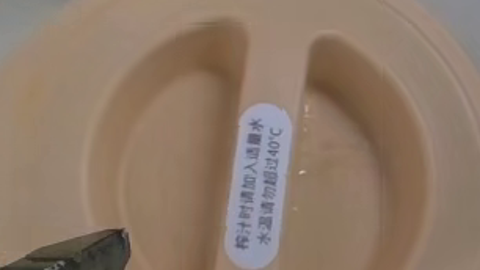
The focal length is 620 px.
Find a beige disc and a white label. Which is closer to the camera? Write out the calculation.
Beige disc: at (311, 170), depth ≈ 17.0 cm
White label: at (256, 204), depth ≈ 14.2 cm
Depths: 14.2 < 17.0
Closer: white label
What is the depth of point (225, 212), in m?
0.144
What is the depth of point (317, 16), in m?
0.156
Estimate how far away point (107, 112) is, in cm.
15.2
